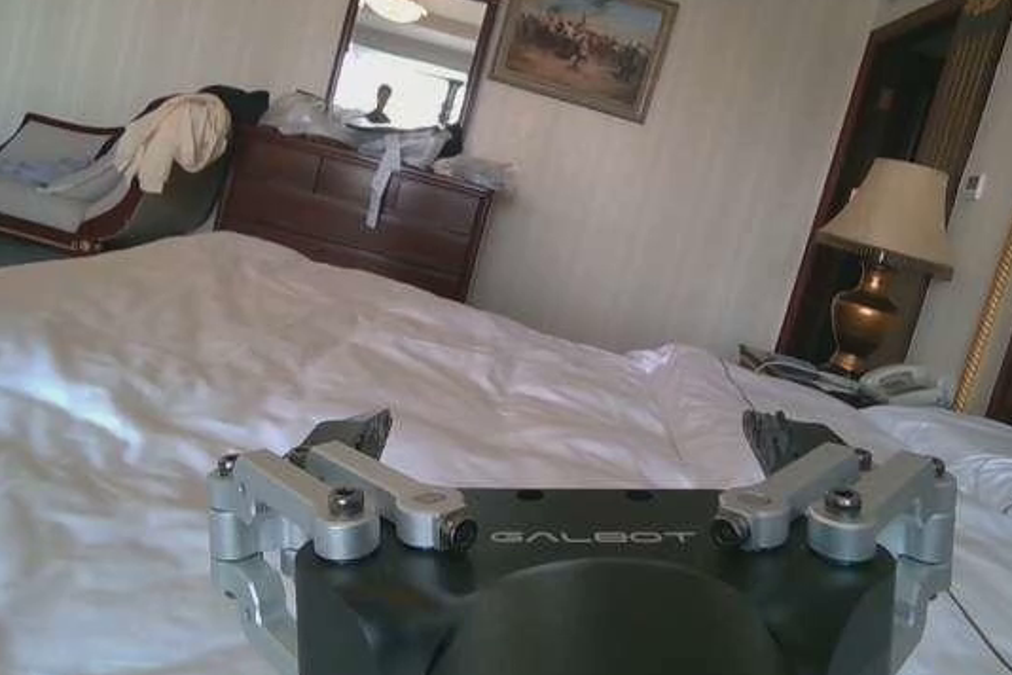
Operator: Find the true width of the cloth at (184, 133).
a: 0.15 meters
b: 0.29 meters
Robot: b: 0.29 meters
